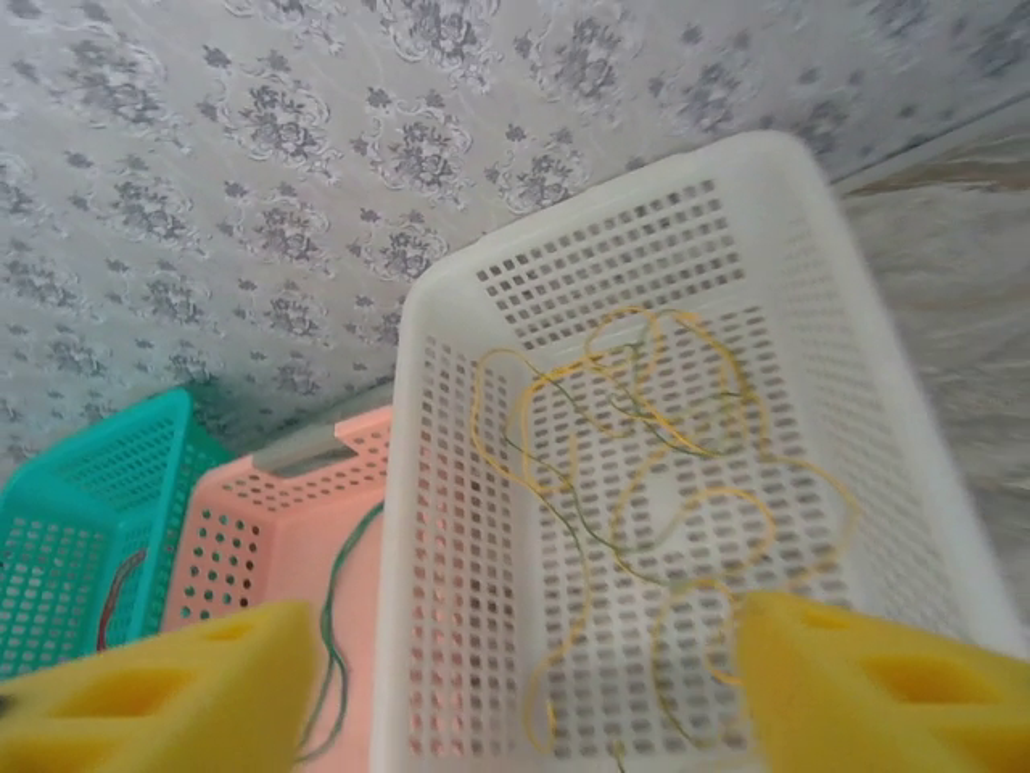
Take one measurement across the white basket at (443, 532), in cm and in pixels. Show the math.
True size ≈ 26.9 cm
Edges: (380, 609), (913, 377)
Size in the image = √((913 - 380)² + (609 - 377)²) = 581 px
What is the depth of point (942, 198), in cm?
39.4
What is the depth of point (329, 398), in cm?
60.4
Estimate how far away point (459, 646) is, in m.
0.344
